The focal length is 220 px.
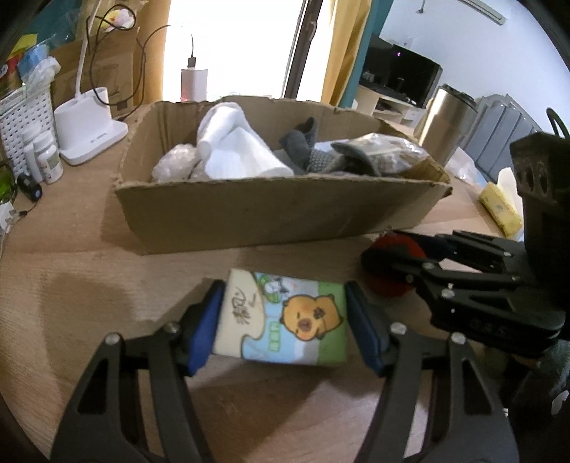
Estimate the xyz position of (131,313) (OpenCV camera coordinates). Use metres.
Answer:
(-0.093, 0.051, 0.103)

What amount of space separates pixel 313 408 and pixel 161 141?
23.8 centimetres

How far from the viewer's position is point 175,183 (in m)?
0.085

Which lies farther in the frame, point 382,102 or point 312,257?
point 382,102

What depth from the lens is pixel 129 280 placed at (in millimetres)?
115

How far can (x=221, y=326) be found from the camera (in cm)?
9.0

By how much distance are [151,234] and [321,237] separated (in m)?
0.118

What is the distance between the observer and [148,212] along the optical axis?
0.310 feet

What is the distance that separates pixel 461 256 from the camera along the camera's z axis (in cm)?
12.9

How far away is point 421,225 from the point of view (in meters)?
0.211

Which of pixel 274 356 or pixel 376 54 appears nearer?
pixel 274 356

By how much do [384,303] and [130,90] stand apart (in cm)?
47.4

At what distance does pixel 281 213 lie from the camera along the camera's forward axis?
0.124m

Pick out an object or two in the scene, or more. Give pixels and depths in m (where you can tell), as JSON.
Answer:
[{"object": "soft tissue pack", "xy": [281, 321], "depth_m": 0.096}, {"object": "ragged-edged cardboard box", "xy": [271, 210], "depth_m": 0.118}, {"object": "wooden table", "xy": [71, 271]}]

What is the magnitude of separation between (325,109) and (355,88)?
3.194 ft

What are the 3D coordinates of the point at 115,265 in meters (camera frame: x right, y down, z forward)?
(-0.118, 0.025, 0.118)

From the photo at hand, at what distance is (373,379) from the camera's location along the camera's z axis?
0.104 metres
